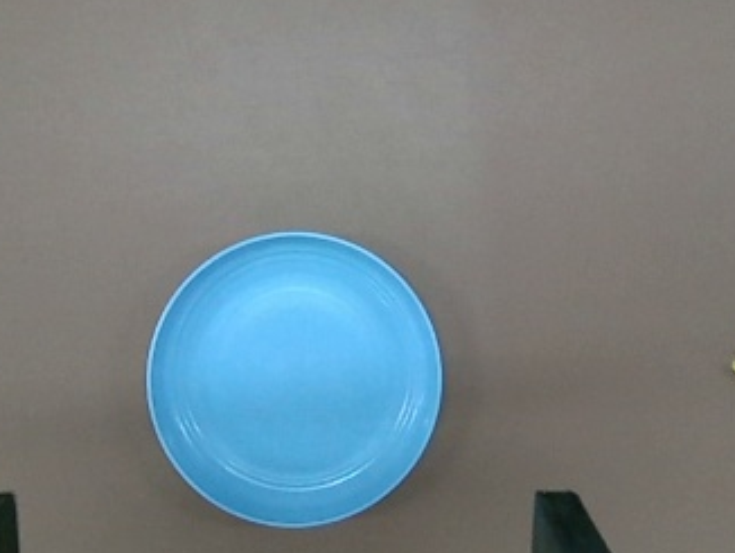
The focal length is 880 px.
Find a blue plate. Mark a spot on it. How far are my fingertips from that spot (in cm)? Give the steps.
Where the fingertips would meet: pixel (279, 510), depth ≈ 16.4 cm
Blue plate: pixel (294, 366), depth ≈ 60.3 cm
Ahead = object depth - fingertip depth = 60.3 - 16.4 = 43.9 cm
Right of the fingertips ≈ -1.7 cm
Down from the fingertips ≈ 6.7 cm
Distance = √(ahead² + right² + down²) = √(43.9² + (-1.7)² + 6.7²) = 44.4 cm
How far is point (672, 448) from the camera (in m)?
0.61
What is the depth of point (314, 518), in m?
0.59
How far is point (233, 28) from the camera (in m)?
0.61
